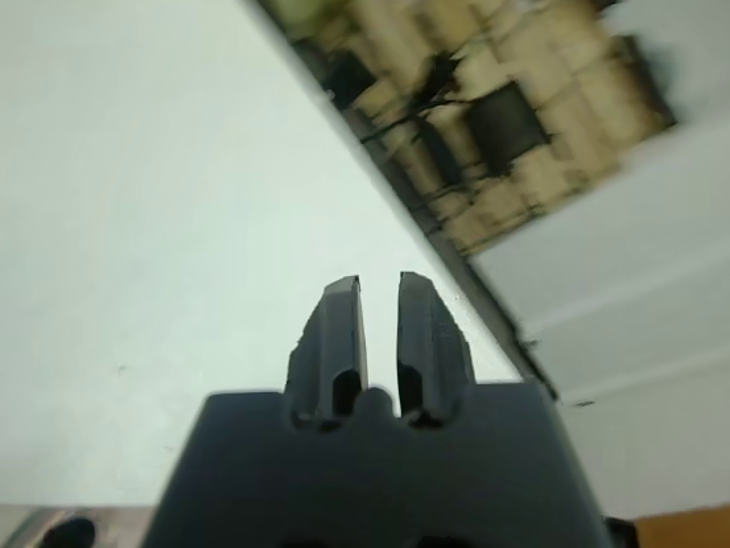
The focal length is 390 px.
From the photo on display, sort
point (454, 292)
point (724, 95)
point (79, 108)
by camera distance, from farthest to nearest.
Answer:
point (724, 95), point (454, 292), point (79, 108)

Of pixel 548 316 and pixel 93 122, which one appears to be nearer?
pixel 93 122

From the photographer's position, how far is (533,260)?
2361mm

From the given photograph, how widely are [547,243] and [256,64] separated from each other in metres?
2.210

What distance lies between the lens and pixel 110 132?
27.0cm

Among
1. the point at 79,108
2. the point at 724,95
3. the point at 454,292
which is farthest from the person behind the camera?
the point at 724,95

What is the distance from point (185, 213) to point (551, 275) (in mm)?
2413

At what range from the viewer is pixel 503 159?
2.061m

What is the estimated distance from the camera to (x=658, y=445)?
1.884 metres

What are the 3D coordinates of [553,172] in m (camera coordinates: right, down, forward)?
(1.104, -0.594, 2.284)

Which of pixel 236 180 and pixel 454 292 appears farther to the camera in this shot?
pixel 454 292

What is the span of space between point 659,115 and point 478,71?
97.3 centimetres

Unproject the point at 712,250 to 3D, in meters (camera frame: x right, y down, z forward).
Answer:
(1.811, -0.127, 1.953)

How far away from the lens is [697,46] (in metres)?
1.894

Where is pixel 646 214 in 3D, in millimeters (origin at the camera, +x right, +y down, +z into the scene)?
(1512, -321, 2055)

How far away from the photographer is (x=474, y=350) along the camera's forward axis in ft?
1.687

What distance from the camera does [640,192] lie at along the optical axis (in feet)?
6.732

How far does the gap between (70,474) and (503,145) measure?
219.1 centimetres

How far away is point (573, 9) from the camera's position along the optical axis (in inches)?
79.14

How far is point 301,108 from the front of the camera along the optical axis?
48.1 centimetres

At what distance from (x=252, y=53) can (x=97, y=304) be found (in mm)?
362

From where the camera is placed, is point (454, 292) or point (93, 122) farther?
point (454, 292)
